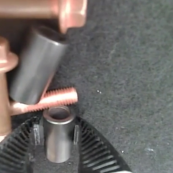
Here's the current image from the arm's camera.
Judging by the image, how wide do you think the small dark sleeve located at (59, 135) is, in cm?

1.9

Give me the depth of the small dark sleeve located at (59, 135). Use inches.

4.7

